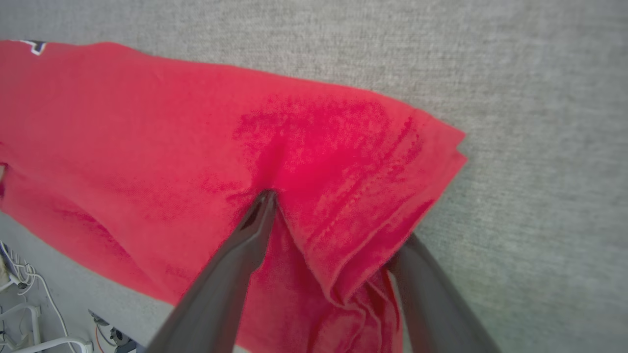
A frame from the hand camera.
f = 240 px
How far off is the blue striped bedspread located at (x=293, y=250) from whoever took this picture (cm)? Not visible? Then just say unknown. unknown
how far is the spot at pixel (x=528, y=232) from the spot at pixel (x=405, y=244) in real life
Measure in cm. 3.9 cm
Do you have the garment in sight? Write 1 for yes and 0 for no. 1
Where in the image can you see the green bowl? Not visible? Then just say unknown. unknown
